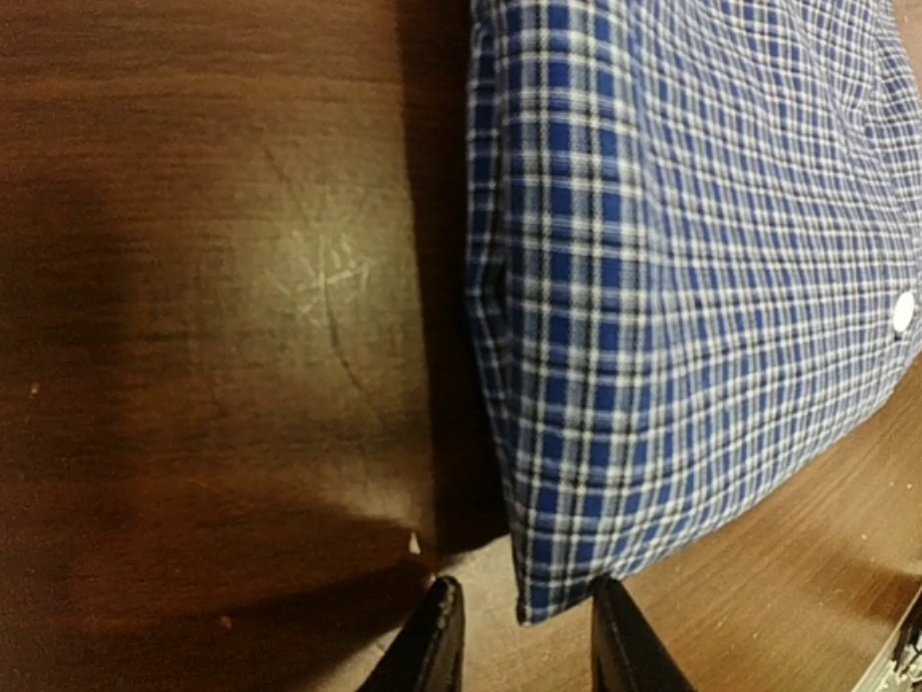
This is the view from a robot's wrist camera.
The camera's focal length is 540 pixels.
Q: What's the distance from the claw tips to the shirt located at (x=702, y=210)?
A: 8.3 centimetres
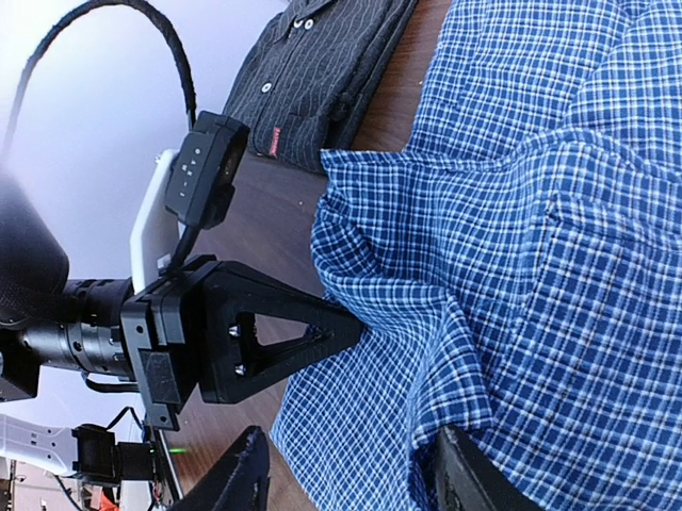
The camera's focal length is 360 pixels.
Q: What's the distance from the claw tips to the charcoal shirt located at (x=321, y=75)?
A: 27.7 centimetres
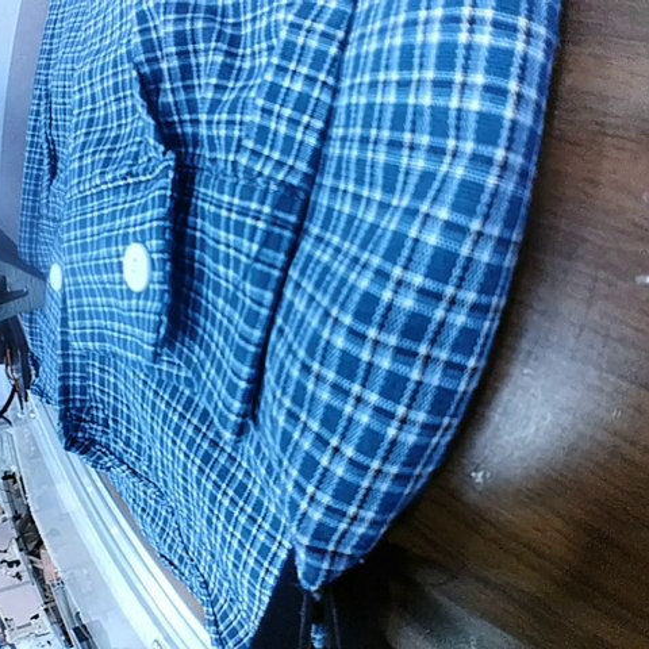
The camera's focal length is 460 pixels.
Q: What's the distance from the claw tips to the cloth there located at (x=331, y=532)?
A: 3.0 centimetres
